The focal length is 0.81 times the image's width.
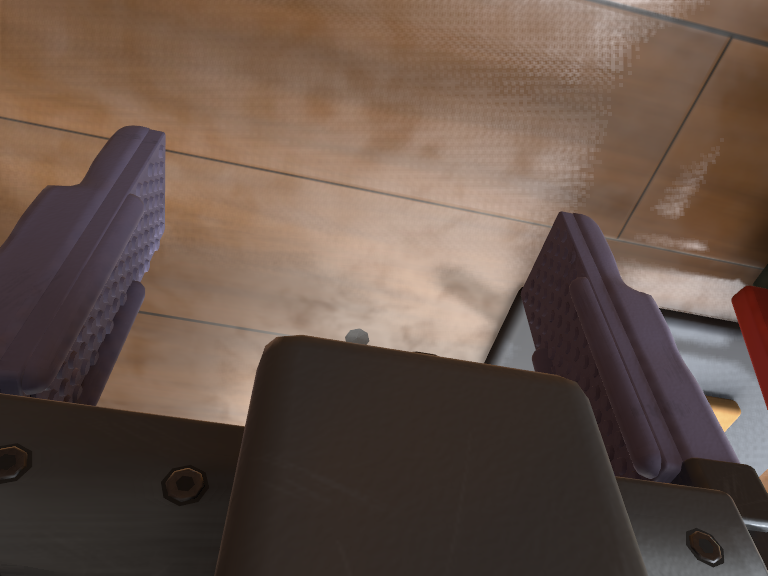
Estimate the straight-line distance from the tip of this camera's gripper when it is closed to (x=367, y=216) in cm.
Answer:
26.1

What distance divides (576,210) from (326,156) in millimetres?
168

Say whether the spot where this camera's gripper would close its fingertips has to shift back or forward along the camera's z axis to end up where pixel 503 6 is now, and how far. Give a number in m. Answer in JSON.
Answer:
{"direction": "forward", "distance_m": 0.176}

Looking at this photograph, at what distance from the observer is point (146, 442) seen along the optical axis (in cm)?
6.9

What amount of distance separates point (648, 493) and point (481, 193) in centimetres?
33.9

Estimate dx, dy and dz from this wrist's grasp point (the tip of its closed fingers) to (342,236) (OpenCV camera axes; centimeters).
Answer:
(-2.2, -1.8, 26.9)

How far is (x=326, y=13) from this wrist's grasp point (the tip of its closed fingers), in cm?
22.1

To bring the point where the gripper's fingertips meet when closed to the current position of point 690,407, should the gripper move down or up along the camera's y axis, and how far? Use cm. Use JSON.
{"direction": "down", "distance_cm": 3.8}

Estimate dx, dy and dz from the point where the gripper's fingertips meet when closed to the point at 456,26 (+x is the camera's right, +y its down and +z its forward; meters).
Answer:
(0.045, -0.125, 0.182)

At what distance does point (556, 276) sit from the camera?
150mm

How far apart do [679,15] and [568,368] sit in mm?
286

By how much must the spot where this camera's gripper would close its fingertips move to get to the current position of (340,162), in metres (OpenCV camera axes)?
(-0.021, -0.061, 0.234)

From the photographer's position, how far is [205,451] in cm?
7.0

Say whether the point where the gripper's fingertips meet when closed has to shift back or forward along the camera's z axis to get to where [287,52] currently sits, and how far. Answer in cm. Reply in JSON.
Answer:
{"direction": "forward", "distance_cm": 19.0}

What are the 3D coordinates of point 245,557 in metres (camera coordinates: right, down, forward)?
(-0.009, 0.017, 0.040)

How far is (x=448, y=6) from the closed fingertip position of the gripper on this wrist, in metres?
0.22

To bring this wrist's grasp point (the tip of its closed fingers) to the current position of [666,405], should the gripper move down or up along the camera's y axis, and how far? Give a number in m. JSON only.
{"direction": "down", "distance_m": 0.037}

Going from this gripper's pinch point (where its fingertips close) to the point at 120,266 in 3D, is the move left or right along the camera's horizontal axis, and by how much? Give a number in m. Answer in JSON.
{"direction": "left", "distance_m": 0.046}

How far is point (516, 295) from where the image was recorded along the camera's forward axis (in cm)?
46.0

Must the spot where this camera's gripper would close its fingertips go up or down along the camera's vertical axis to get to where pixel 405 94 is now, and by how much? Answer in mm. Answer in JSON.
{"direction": "up", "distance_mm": 95}
